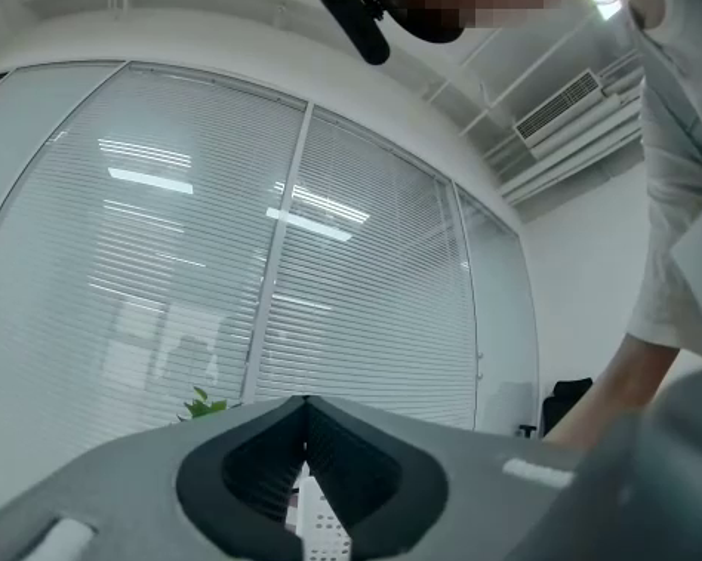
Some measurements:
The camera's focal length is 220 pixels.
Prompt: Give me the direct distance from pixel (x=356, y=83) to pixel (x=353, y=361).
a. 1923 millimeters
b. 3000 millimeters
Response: a.

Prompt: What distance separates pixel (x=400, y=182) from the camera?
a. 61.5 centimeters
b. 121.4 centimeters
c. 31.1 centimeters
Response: b.

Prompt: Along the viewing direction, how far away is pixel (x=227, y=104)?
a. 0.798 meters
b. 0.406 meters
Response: a.

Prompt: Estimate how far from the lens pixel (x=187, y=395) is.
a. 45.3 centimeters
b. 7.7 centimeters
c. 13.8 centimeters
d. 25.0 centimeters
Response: a.

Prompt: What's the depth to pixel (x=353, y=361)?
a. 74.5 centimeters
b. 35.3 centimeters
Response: a.

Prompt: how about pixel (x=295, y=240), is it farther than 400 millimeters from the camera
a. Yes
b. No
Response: a.

